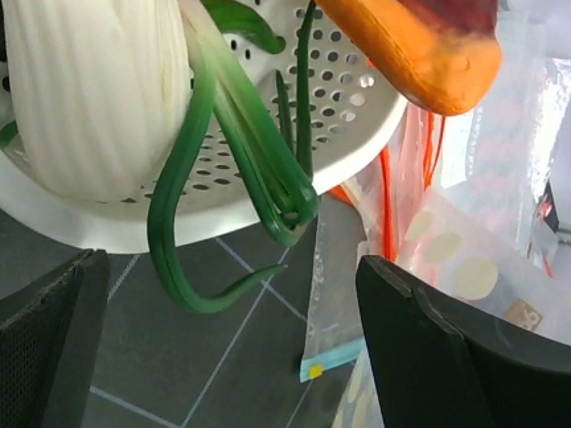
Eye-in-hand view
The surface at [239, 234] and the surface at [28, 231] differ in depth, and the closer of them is the surface at [28, 231].
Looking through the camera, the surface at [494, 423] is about 7 cm away.
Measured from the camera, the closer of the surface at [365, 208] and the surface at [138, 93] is the surface at [138, 93].
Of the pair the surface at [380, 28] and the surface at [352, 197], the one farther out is the surface at [352, 197].
